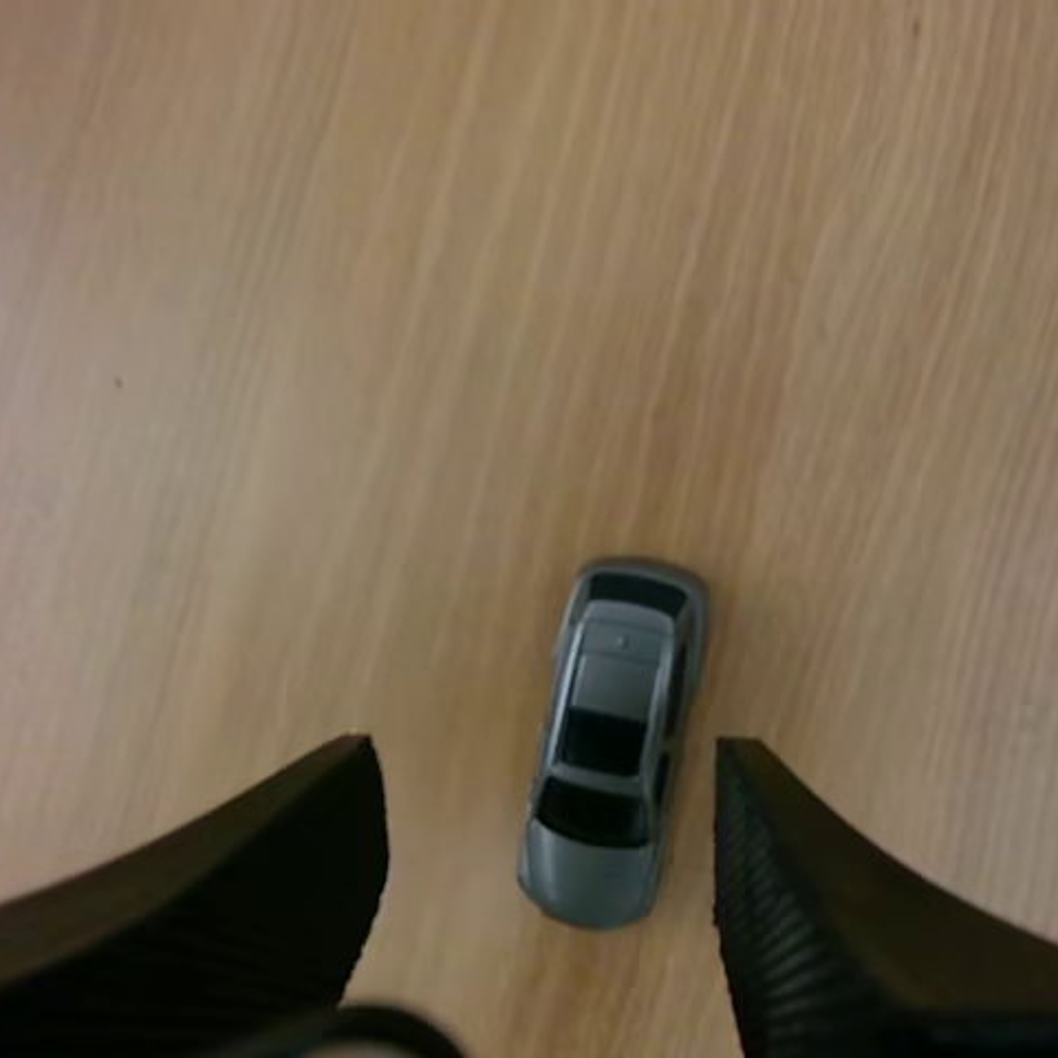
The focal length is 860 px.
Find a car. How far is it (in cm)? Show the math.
Location: (631, 640)
Edges: (574, 925), (649, 560)
Size in pixels = sqrt((649 - 574)**2 + (925 - 560)**2) = 373 px
True size ~ 6.6 cm
Distance from the camera = focal length * true size / size in pixels = 860 * 6.6 / 373 = 15.2 cm
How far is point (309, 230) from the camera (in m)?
0.177
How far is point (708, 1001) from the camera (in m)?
0.165
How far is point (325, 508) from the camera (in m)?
0.174
